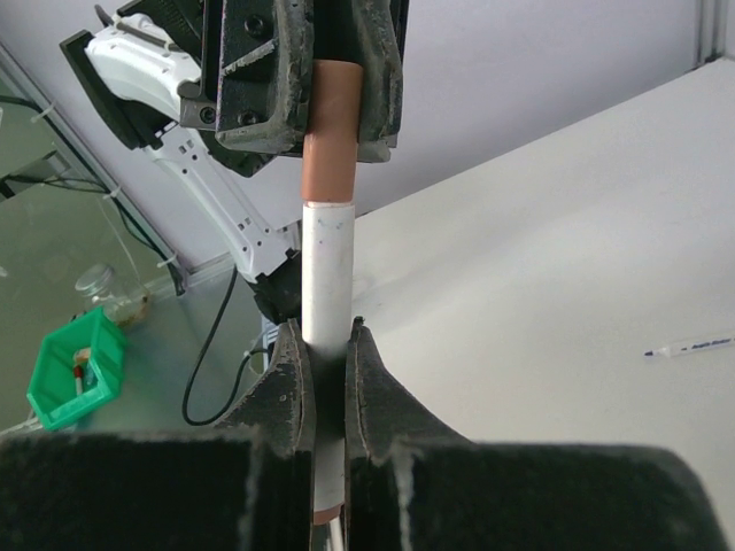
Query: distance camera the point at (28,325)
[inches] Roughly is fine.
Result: Approximately 38 in.
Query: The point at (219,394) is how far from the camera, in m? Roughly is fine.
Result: 0.69 m from the camera.
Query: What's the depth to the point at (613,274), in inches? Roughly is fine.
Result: That's 24 in.
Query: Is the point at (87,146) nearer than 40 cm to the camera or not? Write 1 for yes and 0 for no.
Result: 0
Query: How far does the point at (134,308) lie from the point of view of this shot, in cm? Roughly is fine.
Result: Close to 90 cm.
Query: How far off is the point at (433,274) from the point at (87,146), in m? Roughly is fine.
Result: It comes to 0.59 m.
